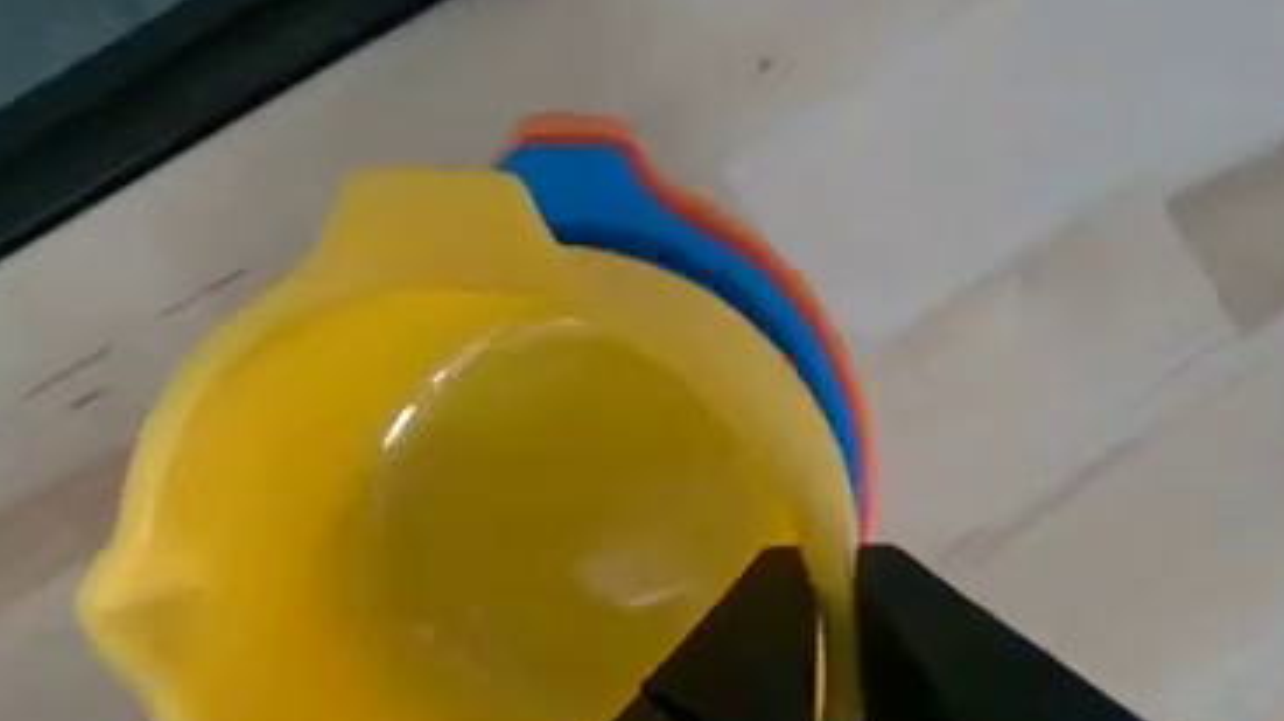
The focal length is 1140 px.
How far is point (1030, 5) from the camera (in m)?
0.217
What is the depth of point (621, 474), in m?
0.129
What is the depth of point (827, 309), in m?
0.211
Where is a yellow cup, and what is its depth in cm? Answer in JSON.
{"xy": [484, 449], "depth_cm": 12.8}
